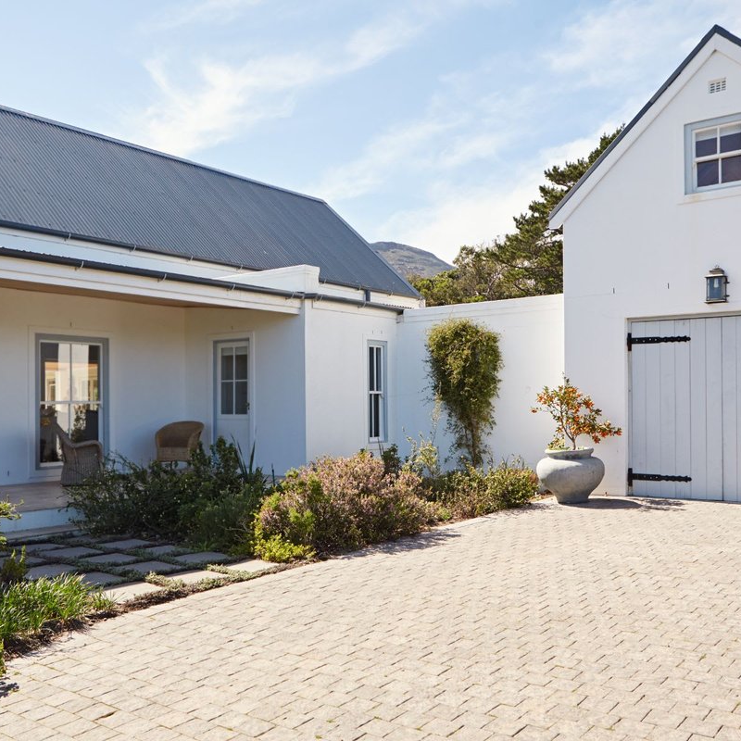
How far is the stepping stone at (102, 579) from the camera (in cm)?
594.5
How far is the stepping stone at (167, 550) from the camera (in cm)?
691.8
